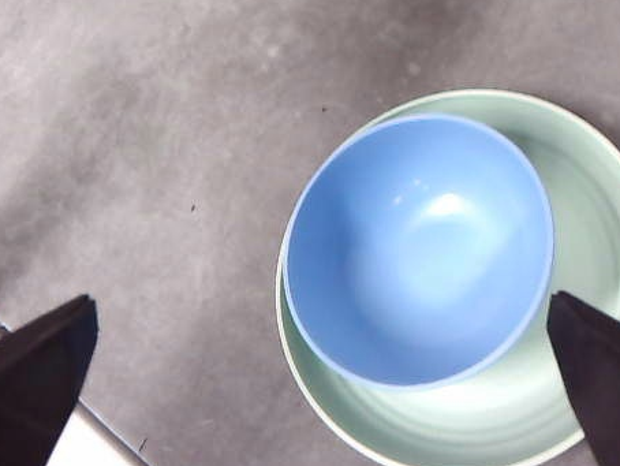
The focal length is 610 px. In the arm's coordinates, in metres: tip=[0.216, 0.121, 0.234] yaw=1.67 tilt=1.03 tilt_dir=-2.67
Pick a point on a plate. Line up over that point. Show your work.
Plate: pixel (497, 422)
Going straight down, the gripper lands at: (554, 439)
Gap right in the image ~ -0.029 m
Gap up in the image ~ 0.012 m
Image right, in the arm's axes = (cos(yaw), sin(yaw)) = (cos(1.67), sin(1.67)) = (-0.099, 0.995)
Image up, in the arm's axes = (-sin(yaw), cos(yaw)) = (-0.995, -0.099)
Move = gap right * image right + gap up * image up = -0.029 * (-0.099, 0.995) + 0.012 * (-0.995, -0.099) = (-0.009, -0.030) m
New position = tip + move = (0.216, 0.121) + (-0.009, -0.030) = (0.207, 0.091) m
Length of the move = sqrt((-0.009)**2 + (-0.030)**2) = 0.031 m
Lined up before the move (within 0.02 m)? 0.031 >= 0.02, so no
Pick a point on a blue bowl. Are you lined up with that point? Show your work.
Blue bowl: pixel (418, 254)
Going straight down, the gripper lands at: (554, 439)
Gap right in the image ~ -0.057 m
Gap up in the image ~ 0.100 m
Image right, in the arm's axes = (cos(yaw), sin(yaw)) = (cos(1.67), sin(1.67)) = (-0.099, 0.995)
Image up, in the arm's axes = (-sin(yaw), cos(yaw)) = (-0.995, -0.099)
Move = gap right * image right + gap up * image up = -0.057 * (-0.099, 0.995) + 0.100 * (-0.995, -0.099) = (-0.094, -0.067) m
New position = tip + move = (0.216, 0.121) + (-0.094, -0.067) = (0.122, 0.054) m
Length of the move = sqrt((-0.094)**2 + (-0.067)**2) = 0.115 m
Lined up (within 0.02 m)? 0.115 >= 0.02, so no
